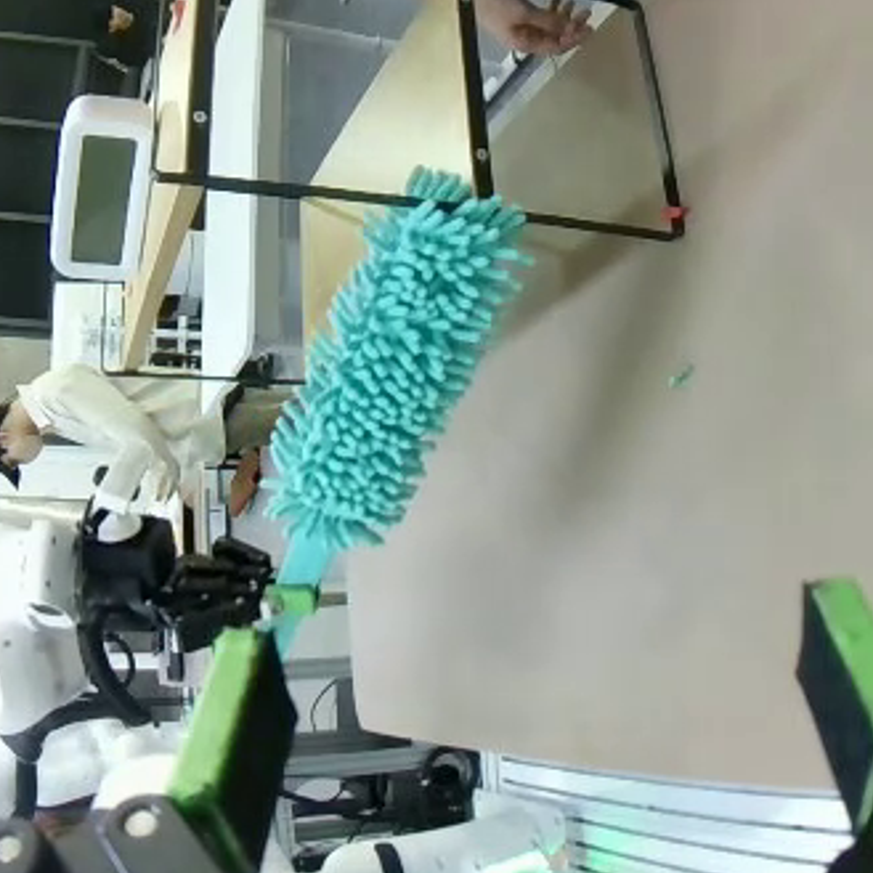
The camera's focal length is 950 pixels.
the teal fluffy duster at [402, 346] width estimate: 10.0 centimeters
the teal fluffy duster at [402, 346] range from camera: 60.1 centimeters
